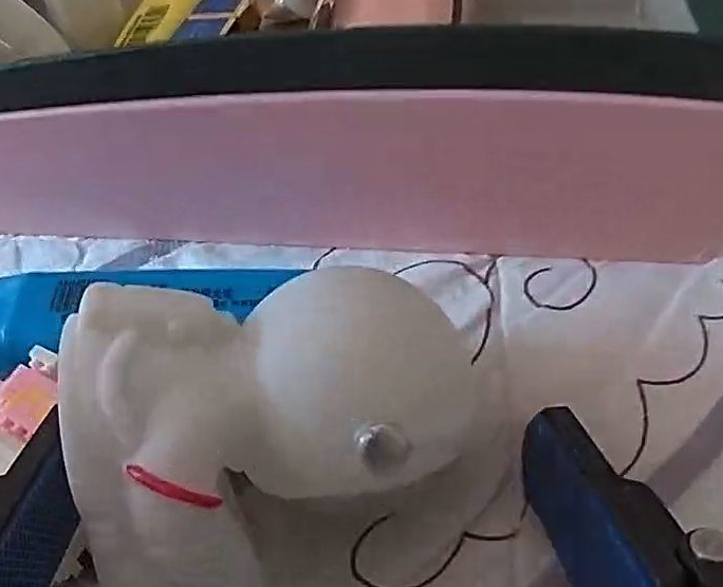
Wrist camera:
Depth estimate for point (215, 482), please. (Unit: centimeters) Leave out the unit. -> 8.8
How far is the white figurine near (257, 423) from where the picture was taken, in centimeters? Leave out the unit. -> 9.0
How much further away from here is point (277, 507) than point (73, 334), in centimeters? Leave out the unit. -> 2.8
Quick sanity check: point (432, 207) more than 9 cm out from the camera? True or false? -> true
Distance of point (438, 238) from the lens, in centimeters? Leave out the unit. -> 14.5
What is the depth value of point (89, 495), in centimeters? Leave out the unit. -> 8.7
